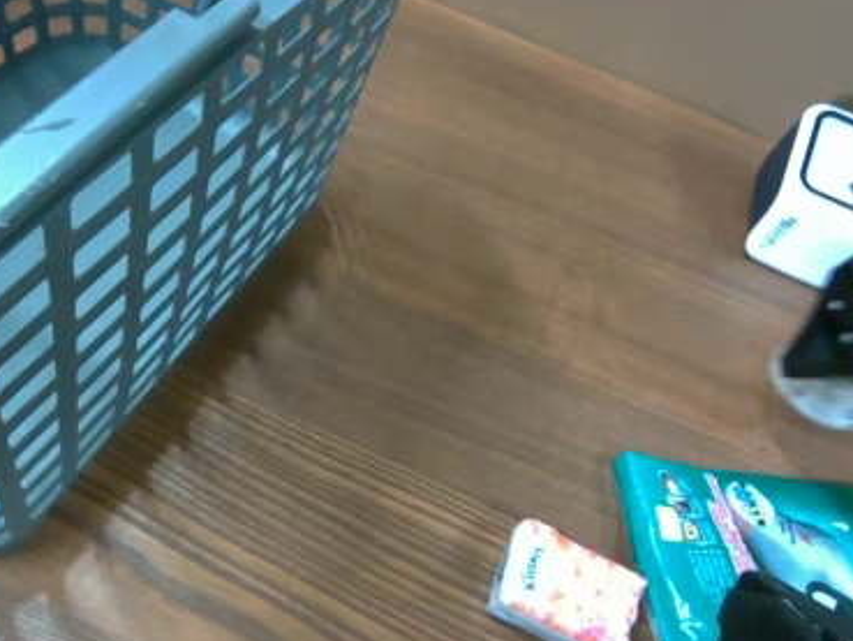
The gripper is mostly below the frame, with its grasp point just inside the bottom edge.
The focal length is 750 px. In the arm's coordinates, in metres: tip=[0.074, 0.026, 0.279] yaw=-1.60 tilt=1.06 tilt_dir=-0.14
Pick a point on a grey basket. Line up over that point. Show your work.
Grey basket: at (38, 130)
Spot straight below the gripper: below the image
Error right in the image ≈ -0.060 m
Error up in the image ≈ 0.099 m
Image right, in the arm's axes = (cos(yaw), sin(yaw)) = (cos(-1.60), sin(-1.60)) = (-0.029, -1.000)
Image up, in the arm's axes = (-sin(yaw), cos(yaw)) = (1.000, -0.029)
Move = error right × image right + error up × image up = -0.060 × (-0.029, -1.000) + 0.099 × (1.000, -0.029) = (0.101, 0.057) m
New position = tip + move = (0.074, 0.026) + (0.101, 0.057) = (0.175, 0.083) m
Distance to move = √(0.101² + 0.057²) = 0.116 m
Lined up before the move (within 0.02 m)? 0.116 ≥ 0.02, so no
